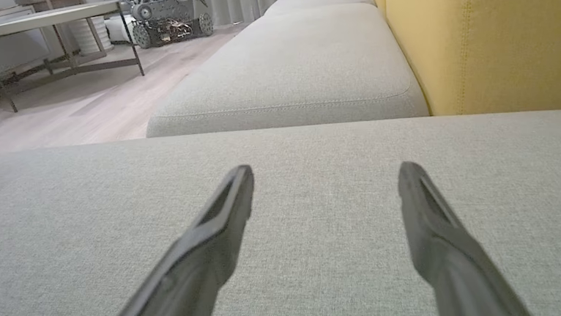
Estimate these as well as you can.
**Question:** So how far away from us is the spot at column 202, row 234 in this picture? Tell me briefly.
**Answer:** Approximately 8.4 cm.

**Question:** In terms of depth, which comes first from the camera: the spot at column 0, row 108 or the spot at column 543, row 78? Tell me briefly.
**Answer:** Closer: the spot at column 543, row 78

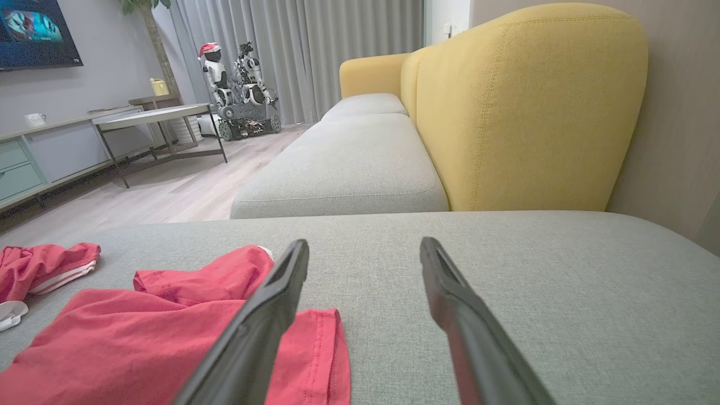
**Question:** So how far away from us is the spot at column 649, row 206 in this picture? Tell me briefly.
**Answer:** Approximately 48.7 cm.

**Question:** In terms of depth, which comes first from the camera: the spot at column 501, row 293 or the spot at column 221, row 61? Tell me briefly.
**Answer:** Closer: the spot at column 501, row 293

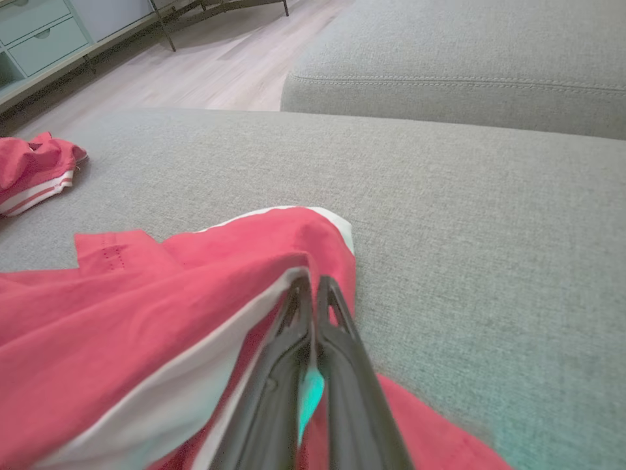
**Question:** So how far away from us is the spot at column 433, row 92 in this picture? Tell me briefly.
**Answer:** Approximately 41.2 cm.

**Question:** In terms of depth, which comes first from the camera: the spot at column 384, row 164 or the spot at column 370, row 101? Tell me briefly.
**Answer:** Closer: the spot at column 384, row 164

